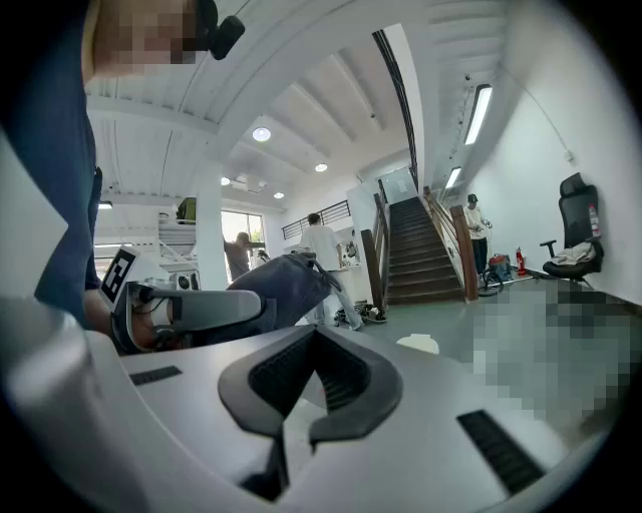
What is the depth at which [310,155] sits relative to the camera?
612.6 centimetres

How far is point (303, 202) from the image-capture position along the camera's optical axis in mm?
8134

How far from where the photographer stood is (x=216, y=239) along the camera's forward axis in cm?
149.5

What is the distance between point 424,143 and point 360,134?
5.11 m

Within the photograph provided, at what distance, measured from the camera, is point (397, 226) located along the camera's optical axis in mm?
4053

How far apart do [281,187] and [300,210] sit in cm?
163.0

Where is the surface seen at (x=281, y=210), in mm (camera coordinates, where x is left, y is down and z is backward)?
(2298, -2492, -8796)

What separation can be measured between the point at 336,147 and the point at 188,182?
6456 millimetres

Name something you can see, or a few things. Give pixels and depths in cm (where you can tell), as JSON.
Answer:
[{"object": "bin", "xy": [418, 345], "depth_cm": 60.3}, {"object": "cloth", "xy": [282, 290]}]

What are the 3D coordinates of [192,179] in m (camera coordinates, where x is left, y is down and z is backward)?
(1.664, -0.948, -1.524)

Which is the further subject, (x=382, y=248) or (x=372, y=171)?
(x=372, y=171)

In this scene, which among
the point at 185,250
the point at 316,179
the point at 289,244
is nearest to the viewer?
the point at 185,250

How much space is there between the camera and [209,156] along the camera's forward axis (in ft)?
4.77

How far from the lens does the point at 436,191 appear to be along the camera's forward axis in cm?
372.9

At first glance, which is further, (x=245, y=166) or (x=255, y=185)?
(x=255, y=185)

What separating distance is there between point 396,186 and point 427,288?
6858 millimetres

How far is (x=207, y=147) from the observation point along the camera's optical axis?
134.8 centimetres

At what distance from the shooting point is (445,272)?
209.0 cm
